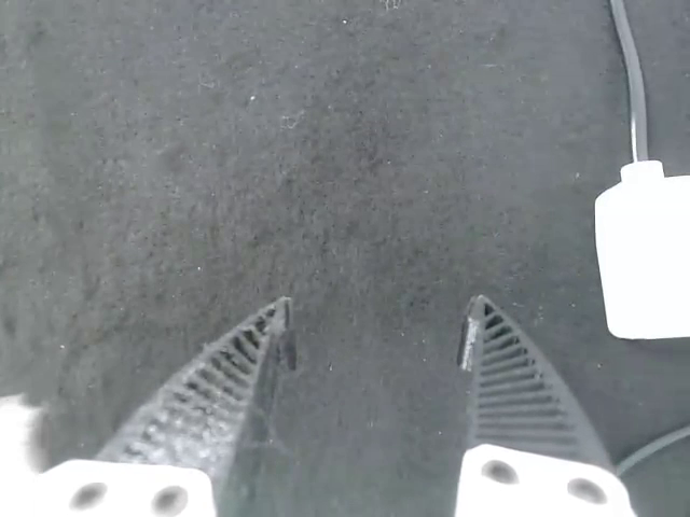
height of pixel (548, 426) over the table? Its height is 73 mm.
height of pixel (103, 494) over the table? Its height is 96 mm.
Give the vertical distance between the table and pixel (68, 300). It's 0 mm up.
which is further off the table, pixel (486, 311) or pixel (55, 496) Pixel (55, 496) is higher.
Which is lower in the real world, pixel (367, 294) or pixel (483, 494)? It's pixel (367, 294).
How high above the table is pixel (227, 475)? It's 88 mm up.
